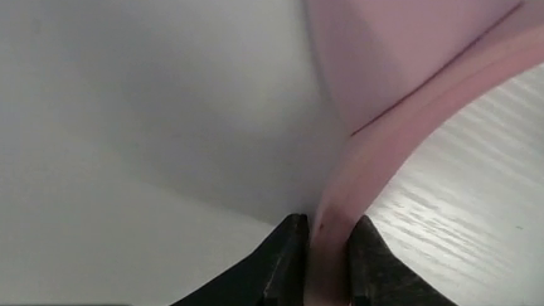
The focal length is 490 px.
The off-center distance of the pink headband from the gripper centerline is 0.023 m right.
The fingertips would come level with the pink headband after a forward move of 0.019 m.
